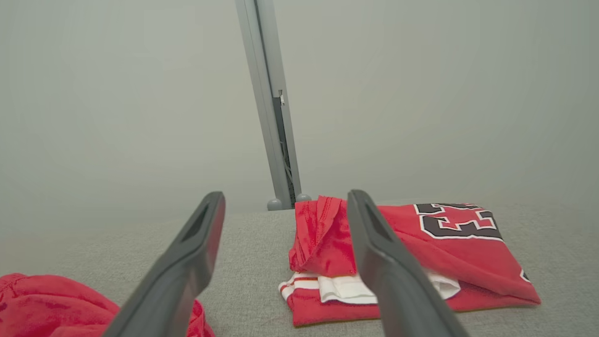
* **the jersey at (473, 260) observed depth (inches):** 10.7
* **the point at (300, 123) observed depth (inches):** 27.5
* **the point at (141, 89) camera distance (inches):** 26.5
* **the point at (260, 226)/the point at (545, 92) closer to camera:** point at (260, 226)
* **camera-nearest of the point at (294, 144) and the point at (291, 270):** point at (291, 270)
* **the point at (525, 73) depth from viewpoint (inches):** 24.5
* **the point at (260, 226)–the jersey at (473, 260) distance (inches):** 9.9
